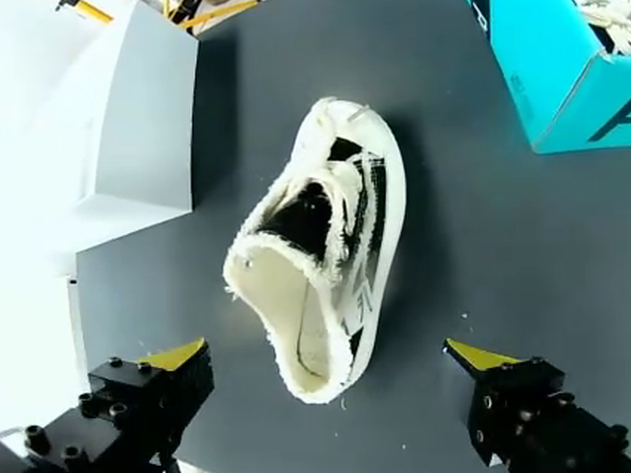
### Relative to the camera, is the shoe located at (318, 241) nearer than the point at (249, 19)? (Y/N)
Y.

